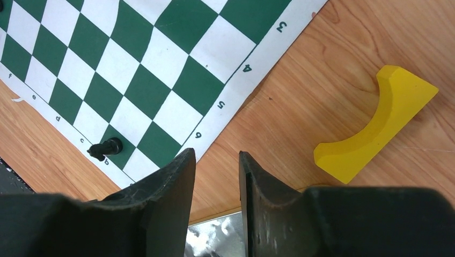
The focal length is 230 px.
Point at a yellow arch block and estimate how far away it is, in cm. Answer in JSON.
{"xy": [375, 126], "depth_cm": 14.8}
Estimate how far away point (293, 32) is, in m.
0.158
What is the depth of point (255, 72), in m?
0.171
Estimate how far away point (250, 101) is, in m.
0.182
